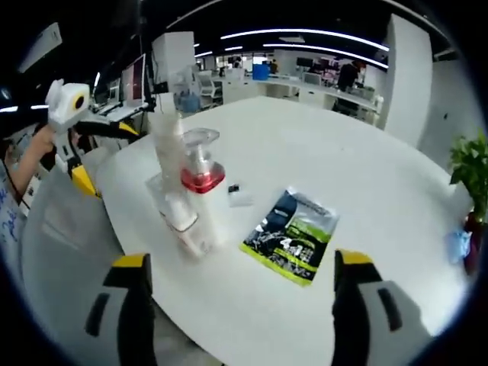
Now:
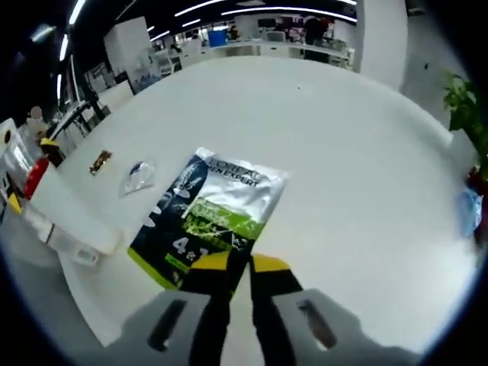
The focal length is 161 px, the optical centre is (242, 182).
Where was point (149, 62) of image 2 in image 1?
[191, 80]
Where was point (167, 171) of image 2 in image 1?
[262, 196]
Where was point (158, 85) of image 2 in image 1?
[219, 113]
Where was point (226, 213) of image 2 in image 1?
[310, 228]
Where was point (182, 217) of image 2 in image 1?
[285, 227]
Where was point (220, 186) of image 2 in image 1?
[305, 213]
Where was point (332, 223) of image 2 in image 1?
[361, 239]
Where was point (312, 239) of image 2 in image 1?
[352, 245]
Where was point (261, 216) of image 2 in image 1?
[328, 232]
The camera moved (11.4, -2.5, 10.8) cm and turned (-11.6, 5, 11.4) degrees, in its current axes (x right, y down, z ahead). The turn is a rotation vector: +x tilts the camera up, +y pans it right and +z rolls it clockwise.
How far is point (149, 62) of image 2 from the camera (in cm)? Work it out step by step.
Same point in image 1: (191, 80)
Lens distortion: too large to triangulate
Depth ~ 238.4 cm
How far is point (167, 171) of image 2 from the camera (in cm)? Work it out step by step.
Same point in image 1: (262, 196)
Lens distortion: too large to triangulate
Depth ~ 19.4 cm
